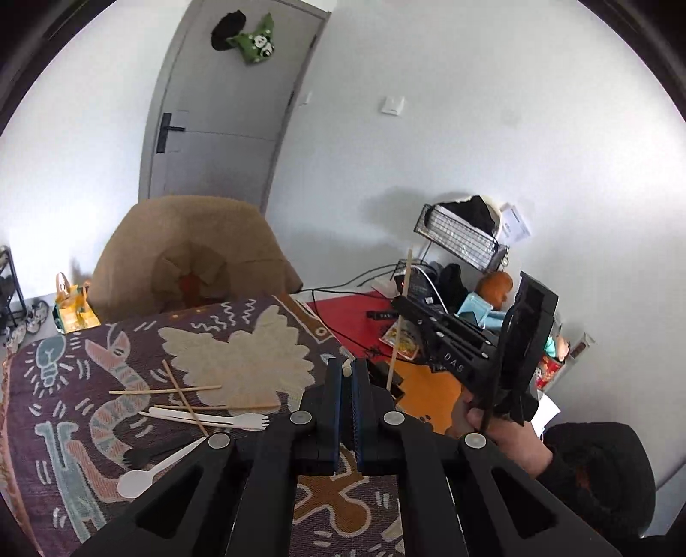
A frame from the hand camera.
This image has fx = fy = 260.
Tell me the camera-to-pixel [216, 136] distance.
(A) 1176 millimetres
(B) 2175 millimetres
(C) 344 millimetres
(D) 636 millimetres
A
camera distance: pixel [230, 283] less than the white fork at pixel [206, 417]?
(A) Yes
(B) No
B
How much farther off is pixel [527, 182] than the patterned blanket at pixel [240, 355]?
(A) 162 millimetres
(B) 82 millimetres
A
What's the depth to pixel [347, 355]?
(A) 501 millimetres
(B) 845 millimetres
A
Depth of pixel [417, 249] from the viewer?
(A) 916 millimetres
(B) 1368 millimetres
A
